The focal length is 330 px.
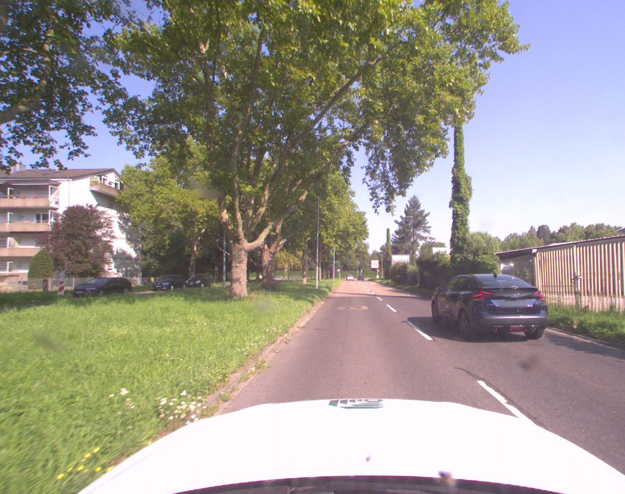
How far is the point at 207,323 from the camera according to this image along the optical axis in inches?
280

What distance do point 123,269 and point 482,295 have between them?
2087 inches

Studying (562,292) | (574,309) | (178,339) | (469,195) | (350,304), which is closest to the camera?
(178,339)

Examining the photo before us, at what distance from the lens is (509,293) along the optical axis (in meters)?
6.32

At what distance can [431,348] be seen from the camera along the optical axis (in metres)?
6.47

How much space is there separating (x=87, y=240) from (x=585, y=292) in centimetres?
4189

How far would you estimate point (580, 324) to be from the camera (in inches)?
289

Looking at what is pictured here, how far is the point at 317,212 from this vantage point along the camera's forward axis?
29882 mm

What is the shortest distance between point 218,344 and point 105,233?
40310mm

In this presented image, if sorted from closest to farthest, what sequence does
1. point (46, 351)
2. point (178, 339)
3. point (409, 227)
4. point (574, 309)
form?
point (46, 351) → point (178, 339) → point (574, 309) → point (409, 227)

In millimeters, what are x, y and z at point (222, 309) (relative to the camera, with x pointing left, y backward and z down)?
(2284, -8952, 1616)

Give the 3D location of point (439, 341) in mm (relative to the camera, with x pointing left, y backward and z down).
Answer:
(-2861, -7030, 2072)

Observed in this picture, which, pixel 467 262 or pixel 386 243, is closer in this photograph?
pixel 467 262

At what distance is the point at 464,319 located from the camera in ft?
23.1

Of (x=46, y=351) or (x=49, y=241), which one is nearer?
(x=46, y=351)

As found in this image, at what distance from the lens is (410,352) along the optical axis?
6148mm

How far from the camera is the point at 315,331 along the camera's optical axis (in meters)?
9.17

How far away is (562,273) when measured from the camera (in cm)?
961

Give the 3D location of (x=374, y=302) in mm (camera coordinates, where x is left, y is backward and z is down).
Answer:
(-3491, -17919, 3030)

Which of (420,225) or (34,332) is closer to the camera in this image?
(34,332)

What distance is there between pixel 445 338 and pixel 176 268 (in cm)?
6677

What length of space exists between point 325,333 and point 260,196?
6.67 m

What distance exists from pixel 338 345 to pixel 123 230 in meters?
51.5
